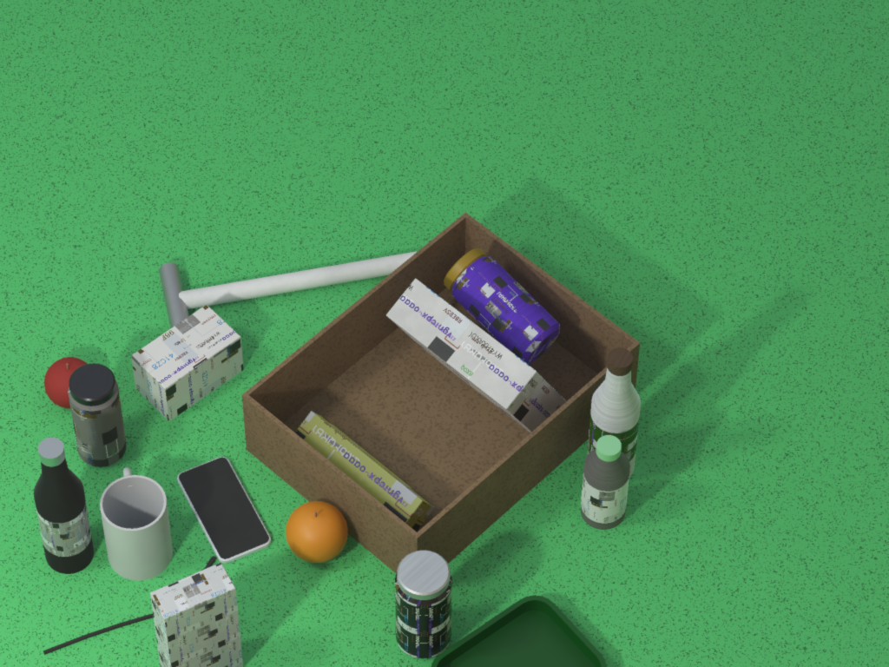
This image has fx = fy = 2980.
- Give me the range from the camera to the bottle @ (62, 511). Use metres. Leave out the unit.
= 3.54
- How far is the jar @ (502, 306) located from the spot at (607, 106)? Use metres. Leave out the unit.
= 0.50
- Checking: how far is the jar @ (502, 306) from my camera right now? Use metres. Leave out the unit.
= 3.72
- Give me the range from the camera to the spot at (42, 15). Use metres. Leave out the unit.
= 4.20
